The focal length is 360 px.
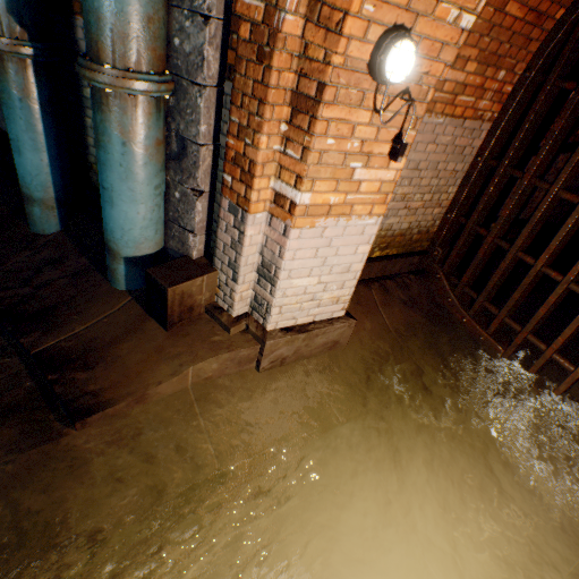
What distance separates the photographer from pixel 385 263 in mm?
4488

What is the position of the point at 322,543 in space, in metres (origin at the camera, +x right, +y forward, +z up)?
(0.22, 2.48, -1.74)

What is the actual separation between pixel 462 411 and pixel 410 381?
0.61m

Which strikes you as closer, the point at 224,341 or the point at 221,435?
the point at 221,435

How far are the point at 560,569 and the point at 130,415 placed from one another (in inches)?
133

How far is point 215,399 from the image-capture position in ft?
9.84

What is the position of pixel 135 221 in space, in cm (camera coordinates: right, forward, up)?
(-128, 300, 56)

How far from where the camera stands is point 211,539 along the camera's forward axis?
2.35 meters

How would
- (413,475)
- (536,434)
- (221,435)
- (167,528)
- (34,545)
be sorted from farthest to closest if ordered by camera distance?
1. (536,434)
2. (413,475)
3. (221,435)
4. (167,528)
5. (34,545)

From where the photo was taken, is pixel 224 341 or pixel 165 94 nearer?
pixel 165 94

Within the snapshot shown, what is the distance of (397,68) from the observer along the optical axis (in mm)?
2047

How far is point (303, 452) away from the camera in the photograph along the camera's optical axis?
298 centimetres

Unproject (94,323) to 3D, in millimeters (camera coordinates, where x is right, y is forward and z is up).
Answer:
(-1694, 3133, -298)

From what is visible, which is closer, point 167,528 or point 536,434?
point 167,528

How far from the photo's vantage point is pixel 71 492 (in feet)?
7.44

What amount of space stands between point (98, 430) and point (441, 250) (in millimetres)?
4267

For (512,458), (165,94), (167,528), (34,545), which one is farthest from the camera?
(512,458)

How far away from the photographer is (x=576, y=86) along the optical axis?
342 cm

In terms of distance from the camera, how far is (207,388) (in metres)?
3.05

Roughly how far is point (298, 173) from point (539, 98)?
2.92m

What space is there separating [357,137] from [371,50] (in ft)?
1.62

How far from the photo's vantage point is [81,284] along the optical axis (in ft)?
11.3

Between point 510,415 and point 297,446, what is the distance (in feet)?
7.87
